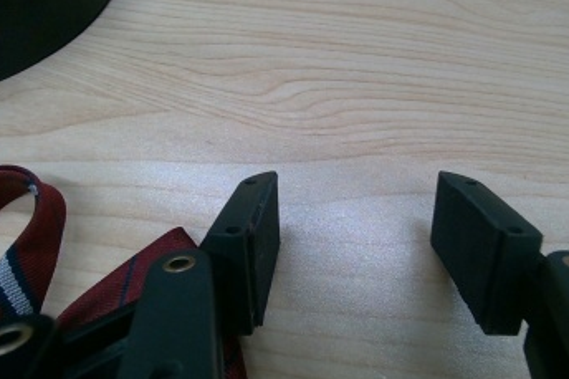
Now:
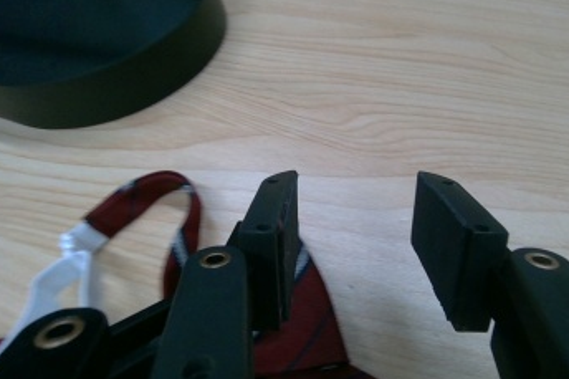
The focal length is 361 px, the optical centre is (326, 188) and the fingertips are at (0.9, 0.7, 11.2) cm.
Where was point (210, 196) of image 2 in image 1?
[82, 197]
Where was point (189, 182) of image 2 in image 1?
[36, 180]
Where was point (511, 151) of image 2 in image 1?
[472, 122]
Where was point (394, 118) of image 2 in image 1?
[329, 85]
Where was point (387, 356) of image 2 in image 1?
out of view
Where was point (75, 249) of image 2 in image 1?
out of view
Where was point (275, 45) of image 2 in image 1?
out of view
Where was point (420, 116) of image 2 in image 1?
[361, 83]
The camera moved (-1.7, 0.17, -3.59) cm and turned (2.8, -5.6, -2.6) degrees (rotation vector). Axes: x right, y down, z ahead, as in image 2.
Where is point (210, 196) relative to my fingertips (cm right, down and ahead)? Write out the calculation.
Match in image 1: (82, 197)
Lens distortion: small
Corrected for the turn = (82, 197) rotated by (-2.8, 5.6, 2.6) degrees = (129, 204)
Shift in x = 129 - 210 = -81 px
Pixels from centre = 129 - 326 = -197 px
Depth = (focal length · move right - pixels from centre · move ahead) / shift = (361 · (-1.7) - (-197) · (-3.59)) / (-81) = (-613.7 - 707.23) / (-81) = -1320.93 / (-81) = 16.3 cm
Right of the camera = (x - centre x) · depth / focal length = (210 - 326) · 16.3 / 361 = -5.2 cm
Down from the camera = (y - centre y) · depth / focal length = (196 - 188) · 16.3 / 361 = 0.4 cm
From the fingertips = (right, down, depth) - fingertips = (-5.2, 0.4, 16.3) - (0.9, 0.7, 11.2) = (-6.1, -0.3, 5.1) cm
Between the fingers? no
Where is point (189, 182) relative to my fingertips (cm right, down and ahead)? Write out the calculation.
Match in image 1: (36, 180)
Lens distortion: small
Corrected for the turn = (36, 180) rotated by (-2.8, 5.6, 2.6) degrees = (90, 186)
Shift in x = 90 - 189 = -99 px
Pixels from centre = 90 - 326 = -236 px
Depth = (focal length · move right - pixels from centre · move ahead) / shift = (361 · (-1.7) - (-236) · (-3.59)) / (-99) = (-613.7 - 847.24) / (-99) = -1460.94 / (-99) = 14.8 cm
Right of the camera = (x - centre x) · depth / focal length = (189 - 326) · 14.8 / 361 = -5.6 cm
Down from the camera = (y - centre y) · depth / focal length = (182 - 188) · 14.8 / 361 = -0.2 cm
From the fingertips = (right, down, depth) - fingertips = (-5.6, -0.2, 14.8) - (0.9, 0.7, 11.2) = (-6.5, -0.9, 3.6) cm
Between the fingers? no
